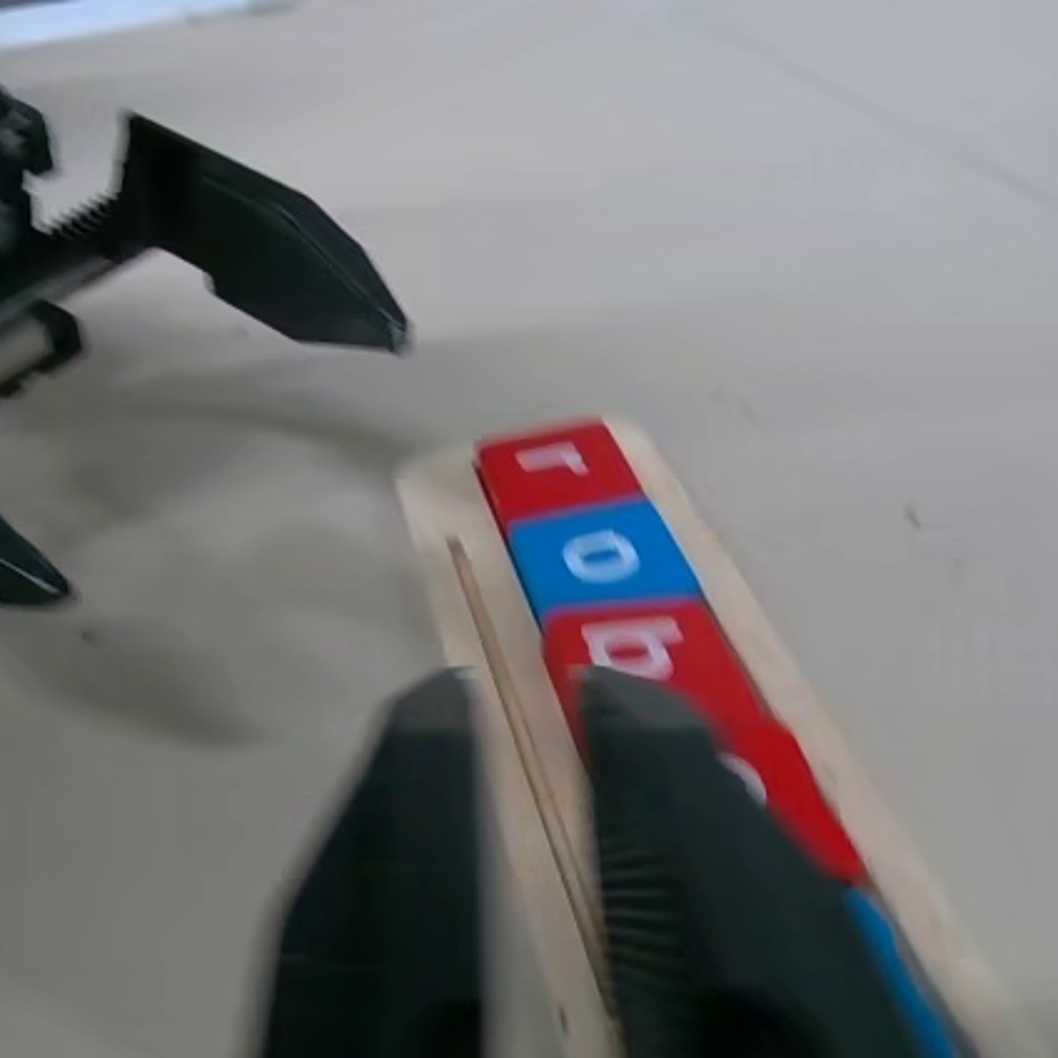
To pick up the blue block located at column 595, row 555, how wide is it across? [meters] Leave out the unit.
0.032

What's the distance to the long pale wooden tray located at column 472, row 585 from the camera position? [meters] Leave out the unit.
0.204

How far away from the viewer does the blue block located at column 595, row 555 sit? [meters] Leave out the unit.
0.196

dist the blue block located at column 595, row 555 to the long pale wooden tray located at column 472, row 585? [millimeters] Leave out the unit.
26

